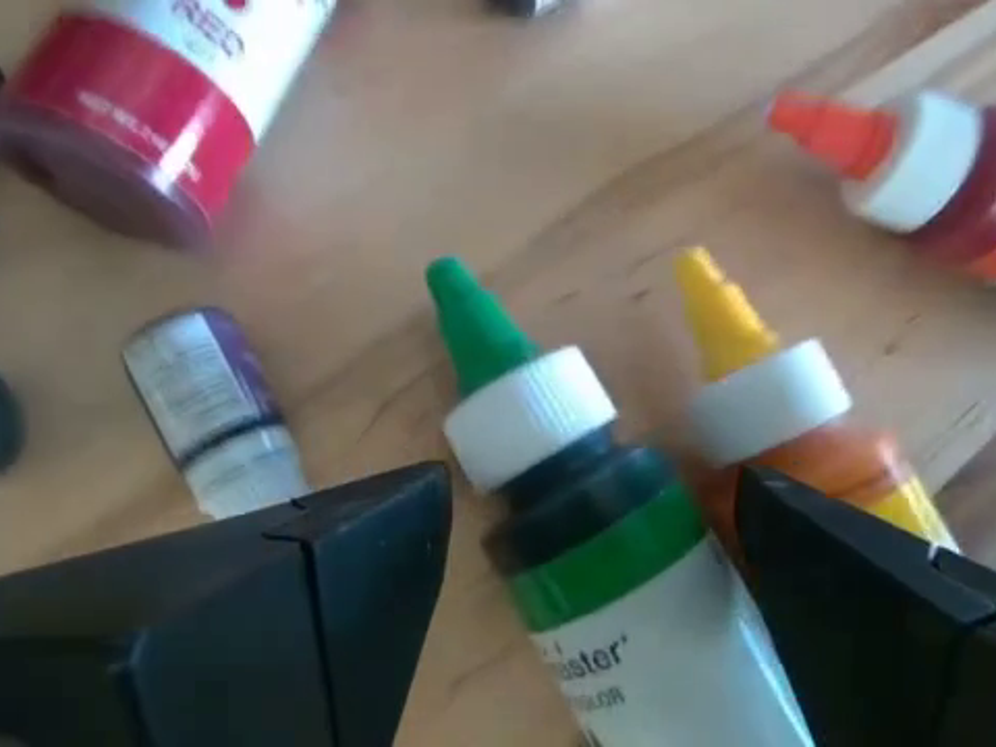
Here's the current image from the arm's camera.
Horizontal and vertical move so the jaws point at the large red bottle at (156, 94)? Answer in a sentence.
Before approaching the large red bottle at (156, 94), the arm must first move 7.0 cm left and 6.0 cm up.
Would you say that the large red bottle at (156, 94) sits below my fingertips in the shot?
No.
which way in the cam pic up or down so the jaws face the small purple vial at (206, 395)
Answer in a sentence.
To point right at the small purple vial at (206, 395), the image-frame shift for the gripper is up.
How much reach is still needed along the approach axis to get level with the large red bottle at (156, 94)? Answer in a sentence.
Ignoring sideways offset, the large red bottle at (156, 94) is ahead of the fingertips along the tool axis by 1.6 cm.
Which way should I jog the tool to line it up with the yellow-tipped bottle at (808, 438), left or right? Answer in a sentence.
To grasp the yellow-tipped bottle at (808, 438), the jaws have to slide right.
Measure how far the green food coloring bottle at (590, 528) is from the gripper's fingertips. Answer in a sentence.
From the fingertips, the distance to the green food coloring bottle at (590, 528) comes to 1.5 cm.
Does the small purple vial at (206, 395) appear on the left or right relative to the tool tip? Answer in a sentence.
For alignment with the small purple vial at (206, 395), the direction of travel is left.
